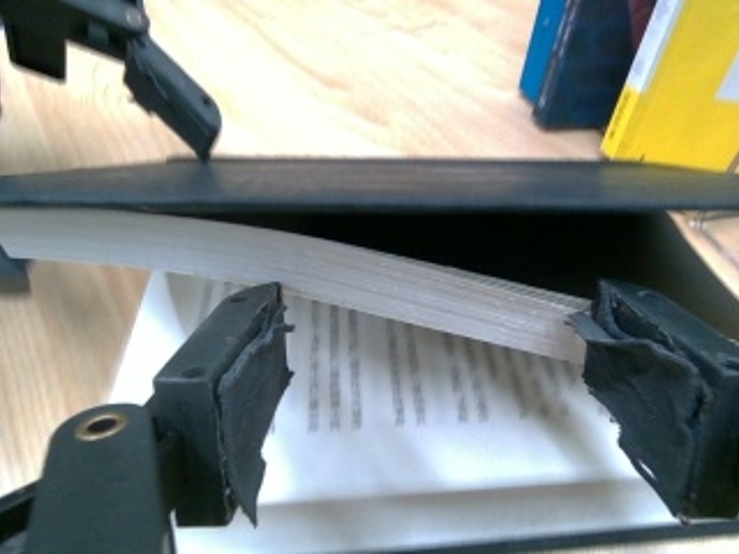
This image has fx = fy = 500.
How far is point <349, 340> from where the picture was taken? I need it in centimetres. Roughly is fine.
roughly 19 cm

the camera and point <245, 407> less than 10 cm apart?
yes

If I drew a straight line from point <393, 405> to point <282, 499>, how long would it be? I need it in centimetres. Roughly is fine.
roughly 5 cm

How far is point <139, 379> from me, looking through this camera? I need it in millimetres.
roughly 177 mm

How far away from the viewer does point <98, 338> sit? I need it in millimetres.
roughly 192 mm

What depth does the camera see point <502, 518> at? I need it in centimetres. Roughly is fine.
roughly 15 cm

